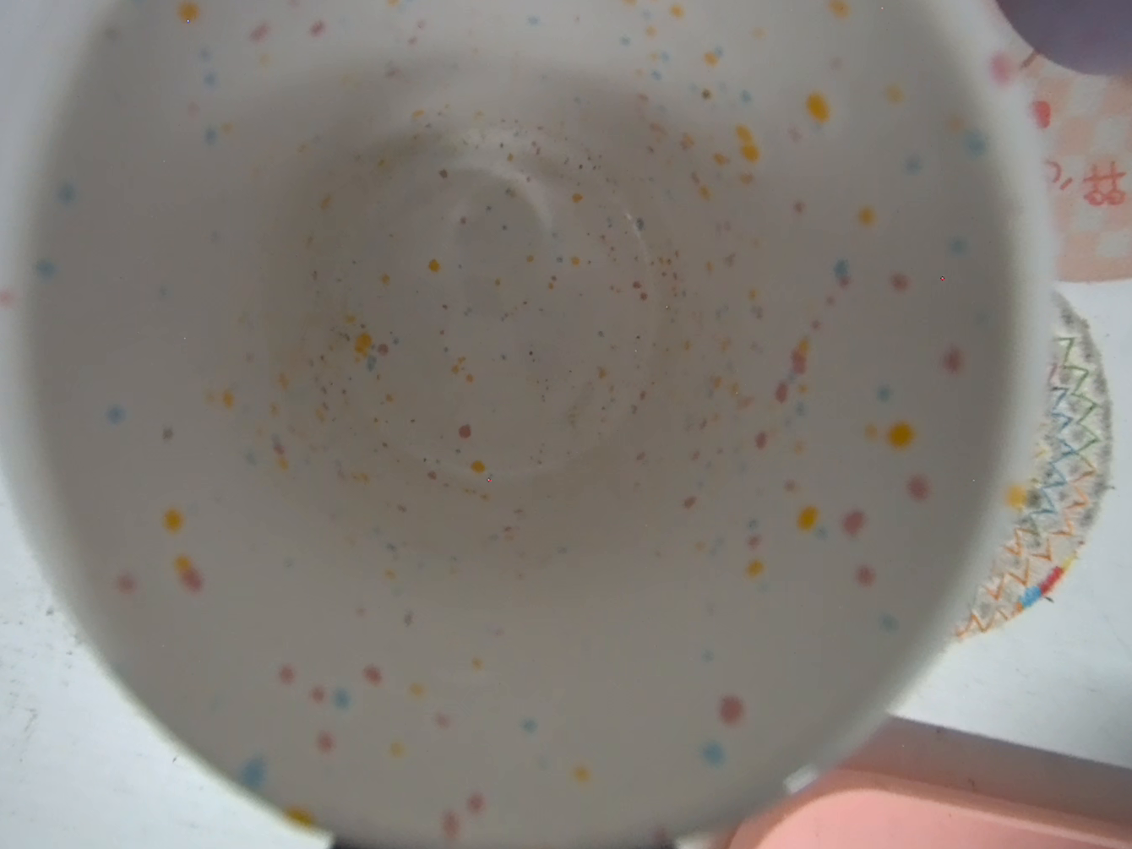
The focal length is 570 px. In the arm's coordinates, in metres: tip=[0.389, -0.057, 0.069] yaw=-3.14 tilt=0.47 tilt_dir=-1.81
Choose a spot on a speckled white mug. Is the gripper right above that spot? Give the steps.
Speckled white mug: at (518, 275)
Spot straight below the gripper: (470, 548)
Gap right in the picture ≈ 0.011 m
Gap up in the picture ≈ 0.066 m
Picture right, in the arm's axes = (cos(yaw), sin(yaw)) = (cos(-3.14), sin(-3.14)) = (-1.000, -0.002)
Picture up, in the arm's axes = (-sin(yaw), cos(yaw)) = (0.002, -1.000)
Move = gap right * picture right + gap up * picture up = 0.011 * (-1.000, -0.002) + 0.066 * (0.002, -1.000) = (-0.011, -0.066) m
Target = tip + move = (0.389, -0.057) + (-0.011, -0.066) = (0.378, -0.123) m
Length of the move = sqrt((-0.011)^2 + (-0.066)^2) = 0.067 m
Lined up (within 0.02 m)? 0.067 >= 0.02, so no
